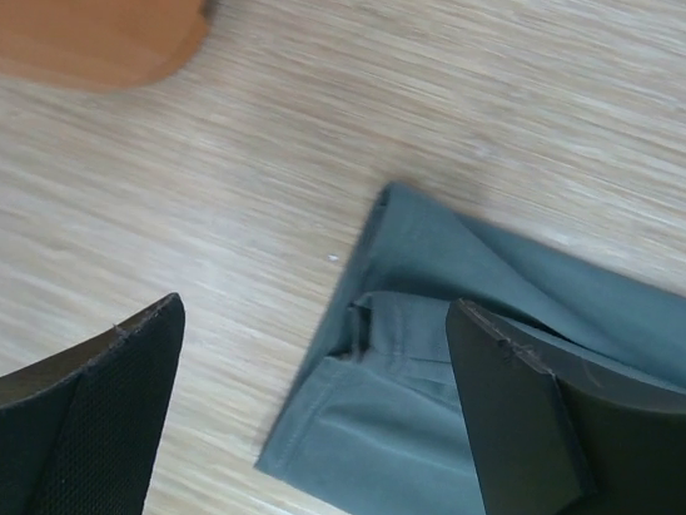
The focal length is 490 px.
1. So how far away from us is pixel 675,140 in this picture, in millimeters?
Approximately 244 mm
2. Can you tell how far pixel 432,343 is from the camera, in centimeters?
Approximately 27 cm
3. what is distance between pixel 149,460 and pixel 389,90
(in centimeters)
Approximately 21 cm
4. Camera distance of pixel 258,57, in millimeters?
Approximately 265 mm
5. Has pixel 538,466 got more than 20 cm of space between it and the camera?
No
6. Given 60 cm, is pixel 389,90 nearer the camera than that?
Yes
